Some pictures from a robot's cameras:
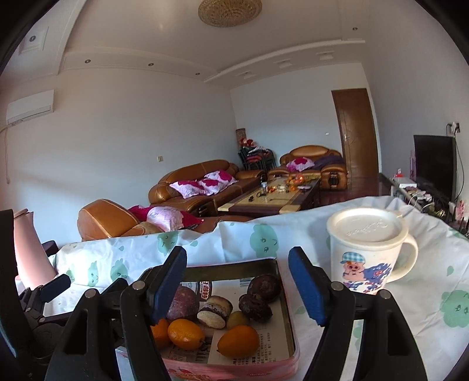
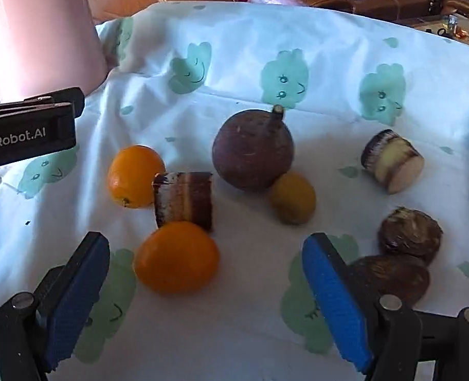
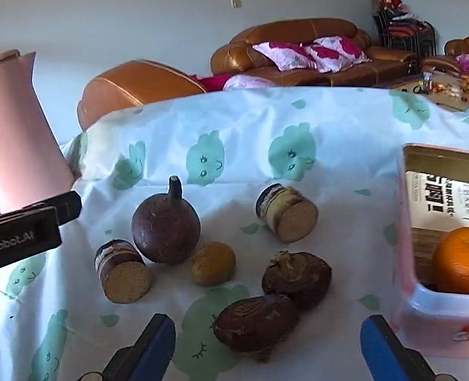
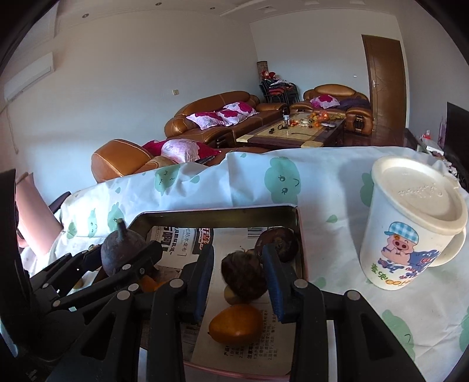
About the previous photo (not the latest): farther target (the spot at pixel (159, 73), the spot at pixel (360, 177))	spot at pixel (159, 73)
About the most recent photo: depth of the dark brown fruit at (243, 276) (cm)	12
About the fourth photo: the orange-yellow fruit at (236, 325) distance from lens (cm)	10
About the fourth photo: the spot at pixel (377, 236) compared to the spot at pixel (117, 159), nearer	spot at pixel (377, 236)
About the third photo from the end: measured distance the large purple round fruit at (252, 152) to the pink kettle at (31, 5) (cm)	25
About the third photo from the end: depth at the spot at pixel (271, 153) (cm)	17
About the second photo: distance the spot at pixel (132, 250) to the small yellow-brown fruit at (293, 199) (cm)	9
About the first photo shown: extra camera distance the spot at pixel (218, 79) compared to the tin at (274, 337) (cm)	331
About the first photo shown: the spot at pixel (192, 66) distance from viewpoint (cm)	275
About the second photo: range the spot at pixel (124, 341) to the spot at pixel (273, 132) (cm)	13
